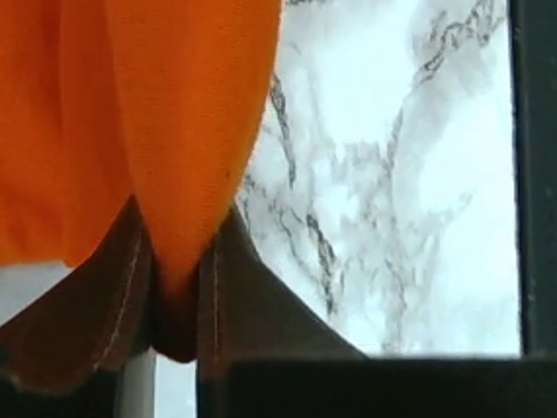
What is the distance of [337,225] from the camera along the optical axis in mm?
226

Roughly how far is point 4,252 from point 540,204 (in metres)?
0.166

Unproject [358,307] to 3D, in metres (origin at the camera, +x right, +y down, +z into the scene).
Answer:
(0.023, 0.029, 0.233)

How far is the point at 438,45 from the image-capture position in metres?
0.229

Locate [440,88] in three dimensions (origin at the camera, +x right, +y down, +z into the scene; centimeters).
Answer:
(4.8, -3.6, 23.1)

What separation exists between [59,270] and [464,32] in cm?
13.6

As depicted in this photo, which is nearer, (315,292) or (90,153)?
(90,153)

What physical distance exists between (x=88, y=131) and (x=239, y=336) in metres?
0.103

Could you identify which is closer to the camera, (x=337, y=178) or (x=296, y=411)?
(x=296, y=411)

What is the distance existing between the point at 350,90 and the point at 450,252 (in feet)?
0.201

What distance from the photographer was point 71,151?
18.0 cm

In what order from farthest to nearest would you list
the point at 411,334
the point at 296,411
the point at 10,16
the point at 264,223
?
1. the point at 411,334
2. the point at 264,223
3. the point at 10,16
4. the point at 296,411

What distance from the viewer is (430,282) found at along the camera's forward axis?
24.2 cm

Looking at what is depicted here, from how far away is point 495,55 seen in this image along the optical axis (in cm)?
23.7

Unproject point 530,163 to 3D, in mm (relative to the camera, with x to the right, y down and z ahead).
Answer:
(80, -15, 249)

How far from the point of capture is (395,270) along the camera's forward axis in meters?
0.236

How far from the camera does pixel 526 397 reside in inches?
1.34

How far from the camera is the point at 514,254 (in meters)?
0.252

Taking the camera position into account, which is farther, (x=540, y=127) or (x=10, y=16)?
(x=540, y=127)

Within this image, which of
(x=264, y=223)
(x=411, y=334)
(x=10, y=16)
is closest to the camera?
(x=10, y=16)

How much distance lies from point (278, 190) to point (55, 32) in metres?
0.076

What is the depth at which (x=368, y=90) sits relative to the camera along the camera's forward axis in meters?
0.222

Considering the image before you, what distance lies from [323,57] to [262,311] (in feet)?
0.443
